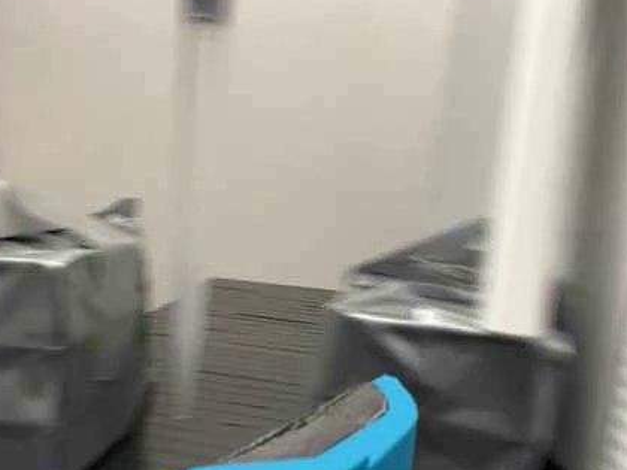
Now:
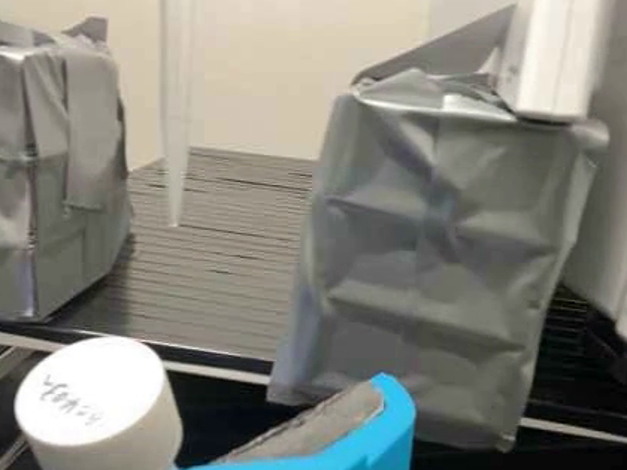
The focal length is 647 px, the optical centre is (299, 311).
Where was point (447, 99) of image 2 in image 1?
[426, 313]
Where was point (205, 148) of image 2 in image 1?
[225, 279]
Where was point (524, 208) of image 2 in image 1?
[496, 407]
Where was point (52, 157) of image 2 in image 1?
[81, 343]
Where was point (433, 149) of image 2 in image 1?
[414, 355]
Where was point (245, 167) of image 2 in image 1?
[261, 301]
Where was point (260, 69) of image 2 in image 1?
[276, 210]
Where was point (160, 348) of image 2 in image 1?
out of view
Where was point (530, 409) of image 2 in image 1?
out of view
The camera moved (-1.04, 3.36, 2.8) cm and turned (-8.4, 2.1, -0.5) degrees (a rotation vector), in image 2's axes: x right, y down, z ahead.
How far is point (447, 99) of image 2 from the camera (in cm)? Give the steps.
Same point in image 1: (426, 313)
Lens distortion: small
Corrected for the turn = (426, 313) rotated by (8.4, -2.1, 0.5) degrees = (403, 219)
Shift in y = 219 − 99 = 120 px
Pixels from centre = 219 − 311 = -92 px
Depth = (focal length × move down − pixels from centre × move ahead) ÷ shift = (647 × 3.36 − (-92) × 2.8) ÷ 120 = (2173.92 − (-257.6)) ÷ 120 = 2431.52 ÷ 120 = 20.3 cm
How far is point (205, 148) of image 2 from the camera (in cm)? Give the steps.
Same point in image 1: (225, 279)
Lens distortion: small
Corrected for the turn = (225, 279) rotated by (8.4, -2.1, 0.5) degrees = (200, 181)
Shift in y = 181 − 148 = 33 px
Pixels from centre = 181 − 311 = -130 px
Depth = (focal length × move down − pixels from centre × move ahead) ÷ shift = (647 × 3.36 − (-130) × 2.8) ÷ 33 = (2173.92 − (-364)) ÷ 33 = 2537.92 ÷ 33 = 76.9 cm
